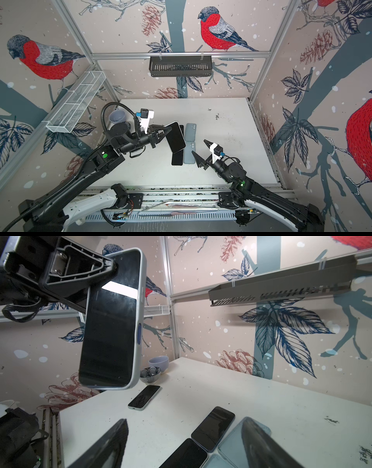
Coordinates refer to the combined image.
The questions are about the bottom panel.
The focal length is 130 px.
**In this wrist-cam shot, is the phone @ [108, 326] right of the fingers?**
No.

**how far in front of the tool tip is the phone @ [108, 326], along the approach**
7.8 cm in the pointing direction.

